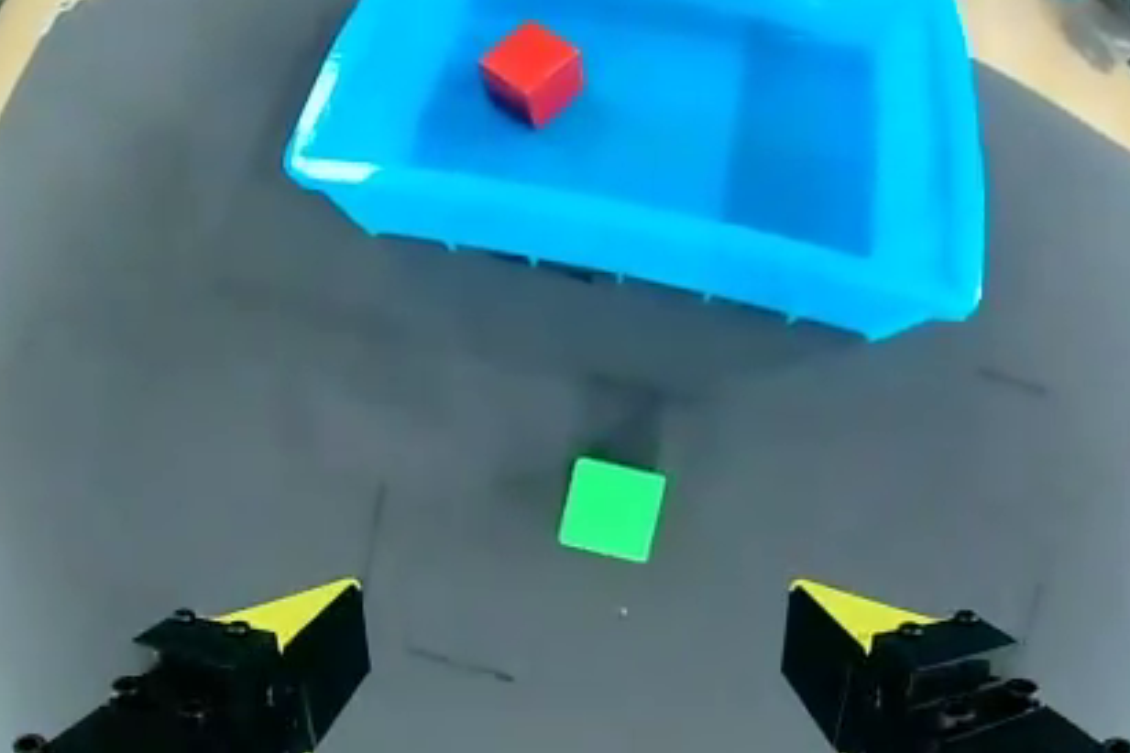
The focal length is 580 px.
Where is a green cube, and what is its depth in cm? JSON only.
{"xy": [611, 504], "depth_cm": 18.7}
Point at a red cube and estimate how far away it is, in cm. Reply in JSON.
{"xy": [532, 72], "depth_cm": 20.2}
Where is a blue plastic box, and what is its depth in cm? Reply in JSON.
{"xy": [765, 147], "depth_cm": 22.8}
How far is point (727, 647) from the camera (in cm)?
20.7
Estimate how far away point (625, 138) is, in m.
0.23
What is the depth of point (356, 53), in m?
0.17
